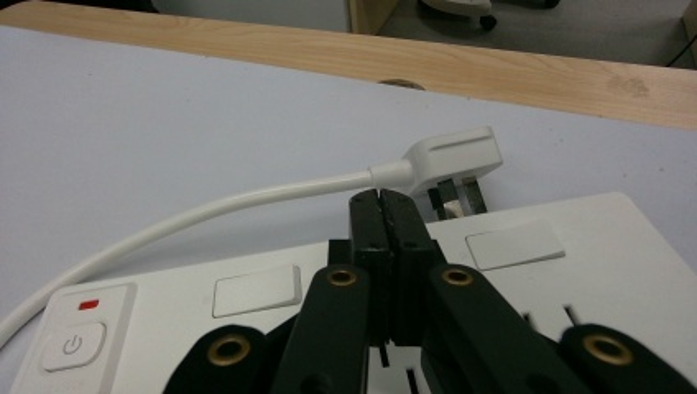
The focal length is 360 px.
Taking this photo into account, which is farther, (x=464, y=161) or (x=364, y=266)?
(x=464, y=161)

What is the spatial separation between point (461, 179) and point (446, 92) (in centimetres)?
13.1

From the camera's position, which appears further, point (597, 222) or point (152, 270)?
point (152, 270)

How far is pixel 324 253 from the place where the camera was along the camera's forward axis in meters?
0.125

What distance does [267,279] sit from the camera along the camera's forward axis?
0.120 m

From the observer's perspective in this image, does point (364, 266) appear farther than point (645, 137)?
No

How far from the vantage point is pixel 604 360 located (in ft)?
0.172

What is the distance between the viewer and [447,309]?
0.062m

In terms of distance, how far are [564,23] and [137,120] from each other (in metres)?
1.751

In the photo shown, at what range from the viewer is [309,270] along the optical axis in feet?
0.400

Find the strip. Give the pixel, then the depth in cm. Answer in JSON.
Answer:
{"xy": [576, 271], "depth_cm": 11.2}

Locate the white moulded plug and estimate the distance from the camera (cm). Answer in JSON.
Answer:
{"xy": [454, 158], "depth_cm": 13.8}

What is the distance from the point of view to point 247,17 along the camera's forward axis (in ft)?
4.712

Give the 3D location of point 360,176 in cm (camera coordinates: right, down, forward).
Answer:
(0.5, -0.8, 14.7)

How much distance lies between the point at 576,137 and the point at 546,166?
0.029m

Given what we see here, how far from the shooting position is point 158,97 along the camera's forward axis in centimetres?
25.0

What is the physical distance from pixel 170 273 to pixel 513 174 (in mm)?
156

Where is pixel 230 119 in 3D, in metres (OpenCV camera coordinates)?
(-0.074, -0.049, 0.225)

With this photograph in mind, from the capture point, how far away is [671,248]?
4.50 inches
